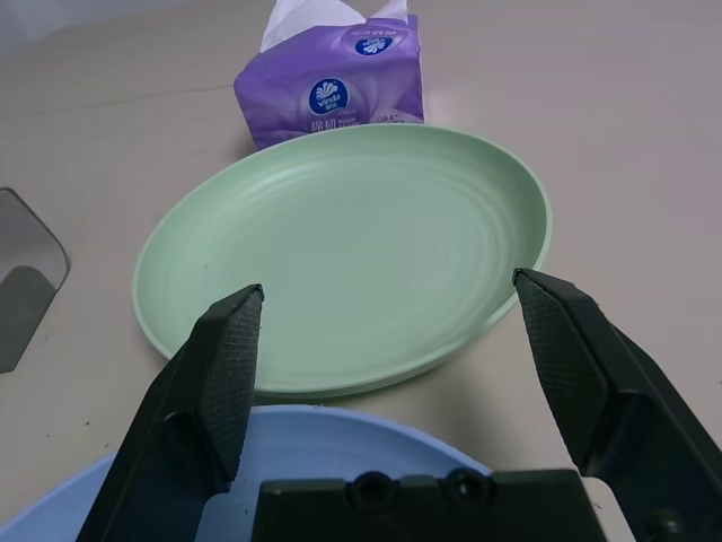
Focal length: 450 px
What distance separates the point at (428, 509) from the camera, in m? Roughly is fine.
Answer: Roughly 0.06 m from the viewpoint.
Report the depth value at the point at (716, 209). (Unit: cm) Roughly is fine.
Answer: I'd estimate 20 cm.
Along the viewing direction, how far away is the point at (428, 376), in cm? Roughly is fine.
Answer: Depth: 16 cm.
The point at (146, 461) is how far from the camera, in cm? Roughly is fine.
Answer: Maybe 7 cm.
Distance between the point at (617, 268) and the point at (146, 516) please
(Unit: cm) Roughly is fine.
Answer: Looks like 19 cm.
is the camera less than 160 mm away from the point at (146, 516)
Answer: yes
